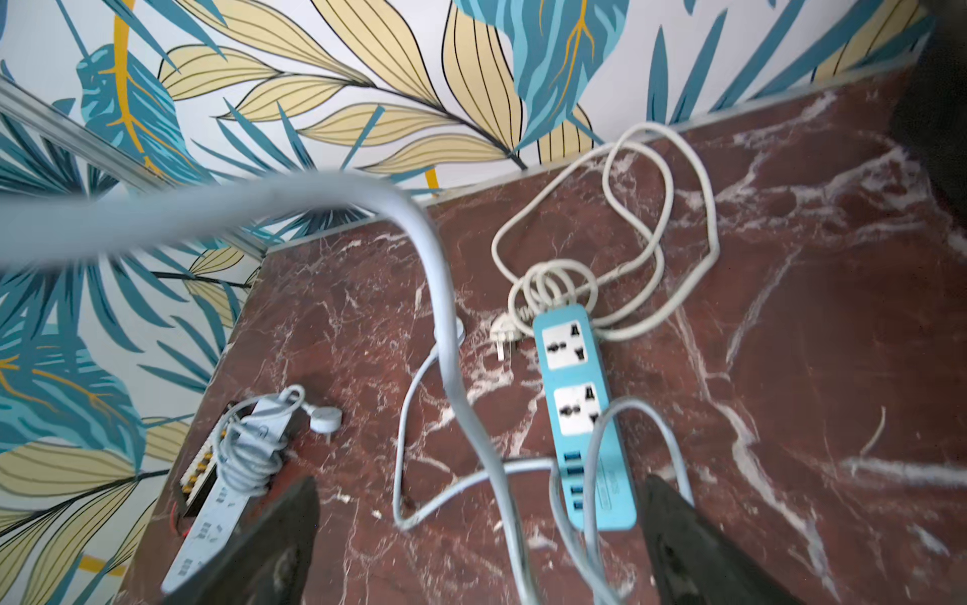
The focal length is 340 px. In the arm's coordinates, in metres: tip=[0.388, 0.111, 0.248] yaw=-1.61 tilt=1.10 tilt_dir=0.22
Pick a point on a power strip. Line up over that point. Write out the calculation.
Power strip: pixel (572, 368)
Going straight down, the gripper lands at: (596, 519)
Gap right in the picture: about -0.001 m
Gap up in the picture: about 0.100 m
Picture right, in the arm's axes = (cos(yaw), sin(yaw)) = (cos(-1.61), sin(-1.61)) = (-0.039, -0.999)
Picture up, in the arm's axes = (-sin(yaw), cos(yaw)) = (0.999, -0.039)
Move = gap right * picture right + gap up * picture up = -0.001 * (-0.039, -0.999) + 0.100 * (0.999, -0.039) = (0.100, -0.003) m
Goal = tip + move = (0.388, 0.111) + (0.100, -0.003) = (0.488, 0.108) m
Length of the move = sqrt(0.100^2 + (-0.003)^2) = 0.100 m
Already lined up (within 0.02 m)? 0.100 >= 0.02, so no
